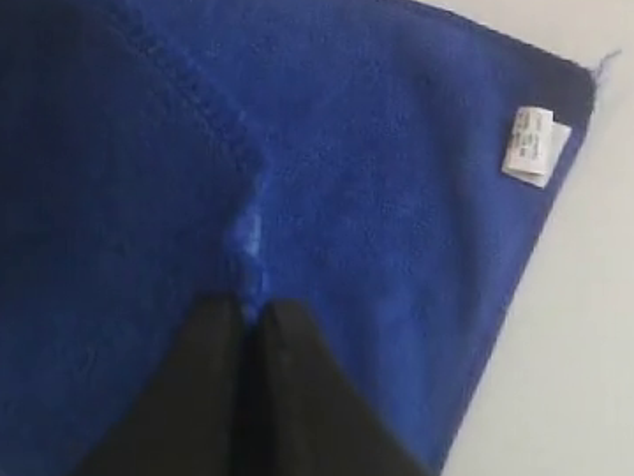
How far does the spot at (233, 22) lie from the point of view of this shot? -> 36.0 cm, roughly.
Depth estimate for the spot at (300, 242), please. -> It's 33.4 cm away.
Depth check: which is nearer the camera, the spot at (191, 383) or the spot at (469, 90)? -> Going with the spot at (191, 383).
Find the distance between the spot at (309, 207) and the camera. -> Depth: 33.5 cm.
From the camera's point of view, is the spot at (427, 258) more than 50 cm away? Write 1 for yes and 0 for no. -> 0
